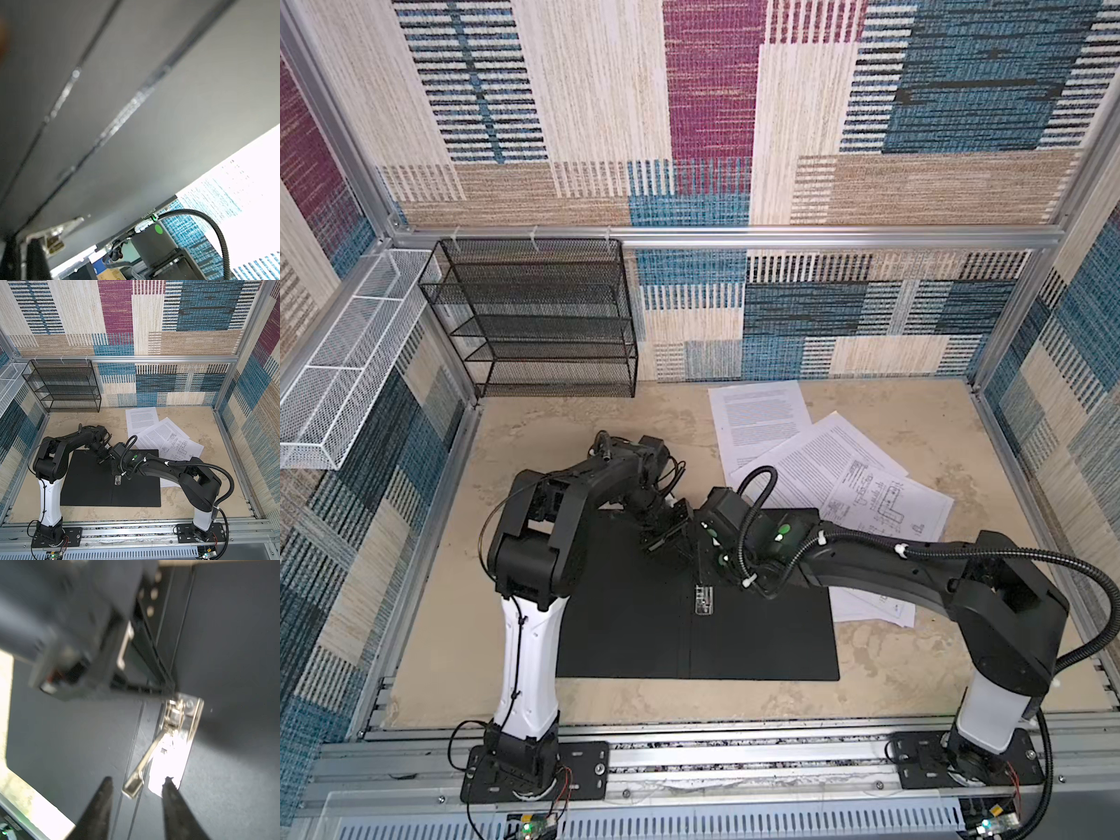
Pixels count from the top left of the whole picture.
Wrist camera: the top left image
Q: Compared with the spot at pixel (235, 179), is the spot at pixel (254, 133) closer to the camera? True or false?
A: True
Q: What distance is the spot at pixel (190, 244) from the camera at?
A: Approx. 87.0 cm
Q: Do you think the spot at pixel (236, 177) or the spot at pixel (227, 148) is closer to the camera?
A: The spot at pixel (227, 148)
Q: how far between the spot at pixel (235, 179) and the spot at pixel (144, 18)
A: Approx. 75.5 cm
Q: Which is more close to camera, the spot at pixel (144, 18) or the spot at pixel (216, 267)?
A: The spot at pixel (144, 18)
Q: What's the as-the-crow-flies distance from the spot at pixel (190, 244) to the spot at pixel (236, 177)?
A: Approx. 23.0 cm
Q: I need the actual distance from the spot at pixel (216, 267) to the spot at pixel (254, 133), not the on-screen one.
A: Approx. 72.6 cm
